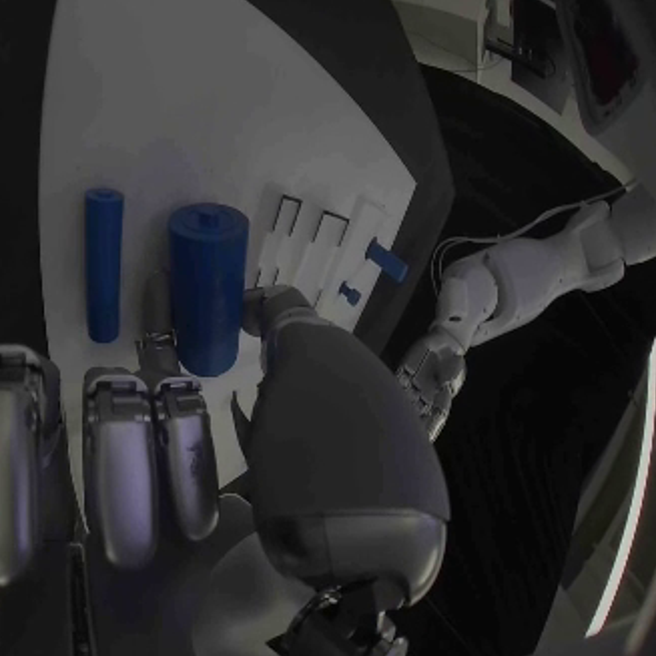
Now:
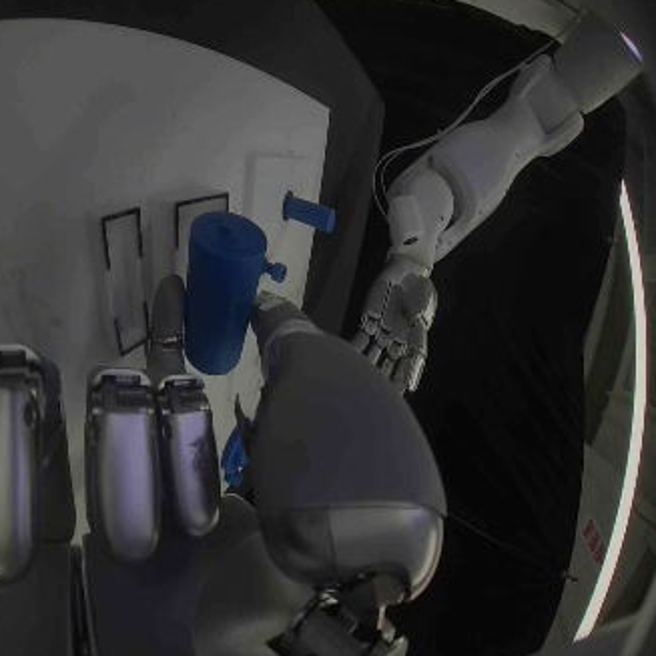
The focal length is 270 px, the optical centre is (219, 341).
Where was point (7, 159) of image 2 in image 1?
[236, 113]
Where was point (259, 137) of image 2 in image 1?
[368, 186]
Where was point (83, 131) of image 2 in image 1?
[281, 125]
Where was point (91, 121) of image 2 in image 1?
[287, 121]
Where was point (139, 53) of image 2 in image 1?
[324, 90]
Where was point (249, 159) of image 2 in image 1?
[358, 200]
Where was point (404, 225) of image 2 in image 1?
[452, 304]
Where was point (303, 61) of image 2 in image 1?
[409, 138]
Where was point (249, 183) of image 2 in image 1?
[354, 219]
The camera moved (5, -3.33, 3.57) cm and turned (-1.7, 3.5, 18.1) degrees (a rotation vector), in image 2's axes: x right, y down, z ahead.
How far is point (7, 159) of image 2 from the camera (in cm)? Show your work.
In image 1: (236, 113)
Lens distortion: too large to triangulate
Estimated depth ~ 7.0 cm
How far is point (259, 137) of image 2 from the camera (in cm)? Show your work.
In image 1: (368, 186)
Lens distortion: too large to triangulate
Estimated depth ~ 17.3 cm
